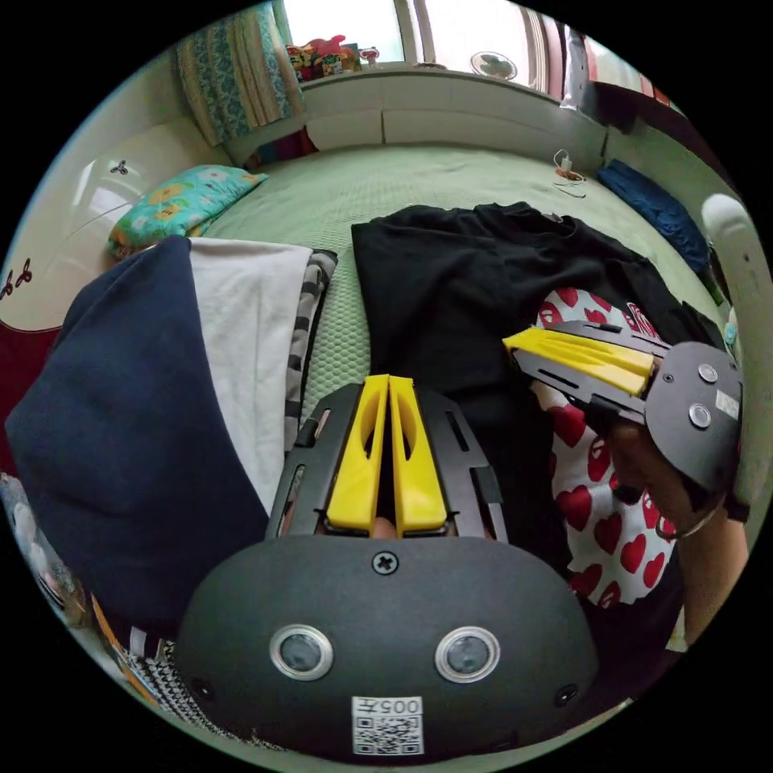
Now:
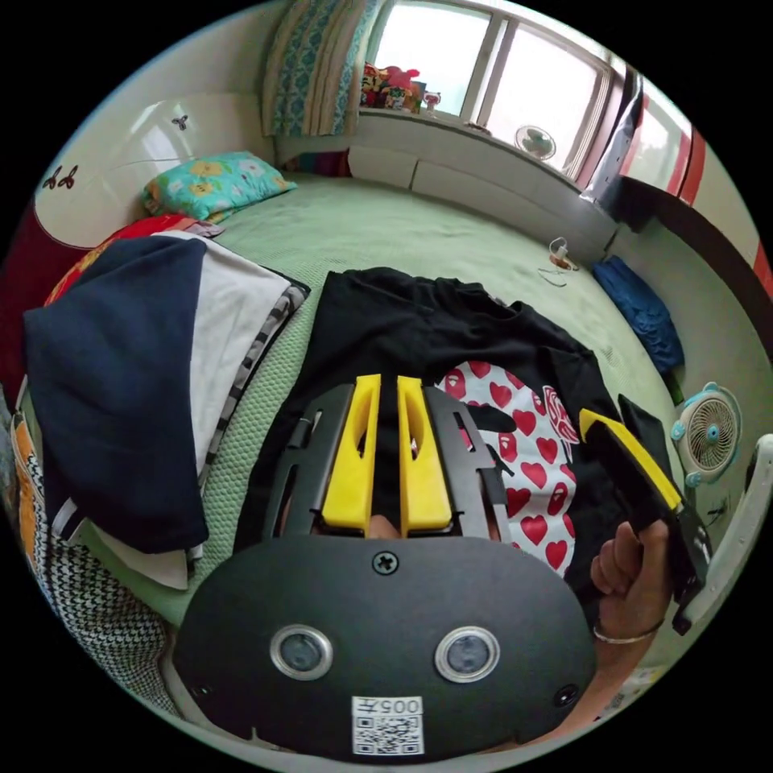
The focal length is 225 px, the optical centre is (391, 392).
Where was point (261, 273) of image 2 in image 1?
[270, 249]
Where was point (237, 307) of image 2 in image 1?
[254, 296]
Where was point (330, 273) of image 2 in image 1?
[354, 227]
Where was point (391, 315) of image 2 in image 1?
[451, 254]
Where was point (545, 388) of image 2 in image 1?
[629, 305]
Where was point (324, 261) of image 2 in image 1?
[336, 223]
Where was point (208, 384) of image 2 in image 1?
[250, 412]
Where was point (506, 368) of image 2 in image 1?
[589, 290]
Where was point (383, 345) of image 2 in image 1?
[461, 291]
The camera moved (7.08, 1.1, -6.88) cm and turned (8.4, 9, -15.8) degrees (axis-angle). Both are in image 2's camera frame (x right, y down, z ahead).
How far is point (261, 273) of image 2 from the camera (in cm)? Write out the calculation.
Same point in image 1: (270, 249)
Lens distortion: too large to triangulate
Depth by eye: about 27.1 cm
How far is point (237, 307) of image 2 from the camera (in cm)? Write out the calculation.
Same point in image 1: (254, 296)
Lens distortion: too large to triangulate
Depth by eye: about 24.0 cm
